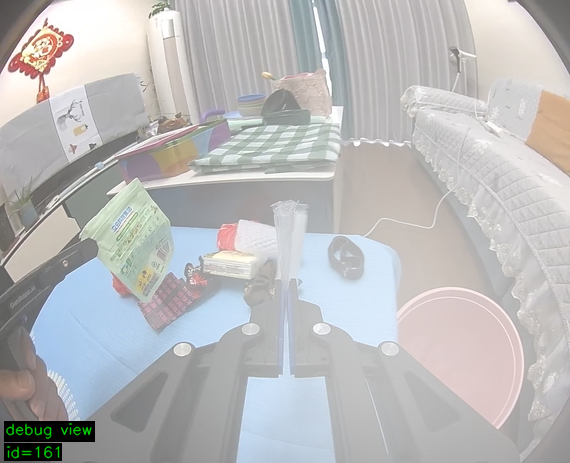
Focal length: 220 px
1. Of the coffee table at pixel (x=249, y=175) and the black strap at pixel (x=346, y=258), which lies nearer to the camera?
the black strap
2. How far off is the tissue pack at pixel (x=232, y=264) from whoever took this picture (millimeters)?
about 264 mm
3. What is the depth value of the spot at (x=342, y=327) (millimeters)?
about 220 mm
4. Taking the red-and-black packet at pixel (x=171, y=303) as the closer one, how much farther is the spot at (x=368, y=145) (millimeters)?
about 1511 mm
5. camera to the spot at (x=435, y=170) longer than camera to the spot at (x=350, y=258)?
yes
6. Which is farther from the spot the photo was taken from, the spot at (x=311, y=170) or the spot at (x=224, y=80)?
the spot at (x=224, y=80)
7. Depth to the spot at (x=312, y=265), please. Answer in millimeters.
about 302 mm
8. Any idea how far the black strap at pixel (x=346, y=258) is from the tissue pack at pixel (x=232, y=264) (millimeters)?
about 144 mm
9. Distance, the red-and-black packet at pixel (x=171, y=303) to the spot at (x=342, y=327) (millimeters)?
about 219 mm
